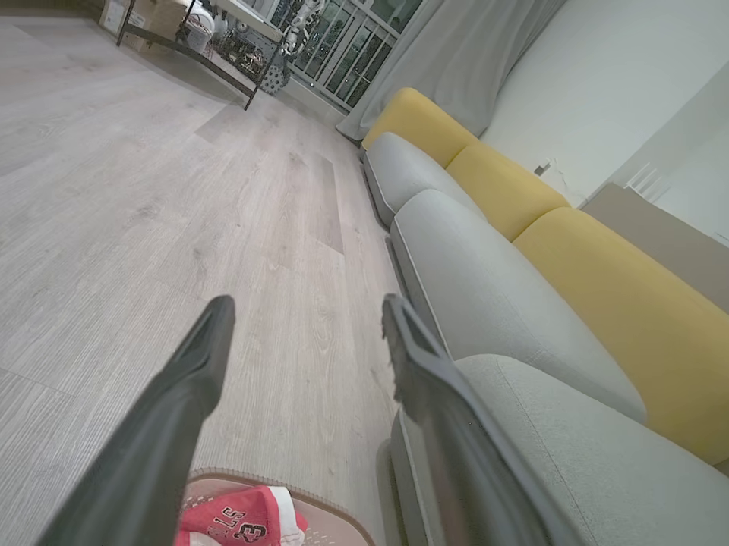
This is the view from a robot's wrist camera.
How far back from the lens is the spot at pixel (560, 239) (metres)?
Maybe 1.799 m.
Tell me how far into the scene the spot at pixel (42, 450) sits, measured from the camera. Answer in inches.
The spot at pixel (42, 450) sits about 16.5 in away.
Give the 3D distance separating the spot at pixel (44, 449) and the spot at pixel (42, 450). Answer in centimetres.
Close to 0.3 cm.
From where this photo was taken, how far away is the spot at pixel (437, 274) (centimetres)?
Somewhere near 136.2 cm.
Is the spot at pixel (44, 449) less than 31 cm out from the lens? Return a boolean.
False
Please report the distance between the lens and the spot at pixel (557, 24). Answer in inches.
I'd say 129.8 in.
